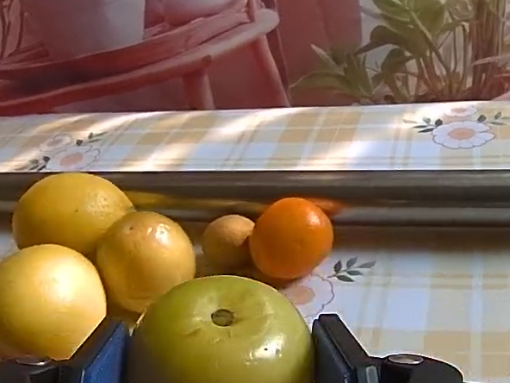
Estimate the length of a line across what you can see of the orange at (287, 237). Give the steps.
Real size ≈ 3.4 cm
Edge pixels: (262, 212), (316, 266)
Apparent size = √((316 - 262)² + (266 - 212)²) = 76 px
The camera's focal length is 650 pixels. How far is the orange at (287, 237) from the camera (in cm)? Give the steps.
Depth = focal length × real size / apparent size = 650 × 3.4 / 76 = 29.1 cm
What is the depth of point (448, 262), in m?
0.278
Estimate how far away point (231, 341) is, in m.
0.121
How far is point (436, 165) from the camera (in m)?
0.348
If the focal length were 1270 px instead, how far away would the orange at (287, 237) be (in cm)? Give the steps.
Depth = focal length × real size / apparent size = 1270 × 3.4 / 76 = 56.8 cm
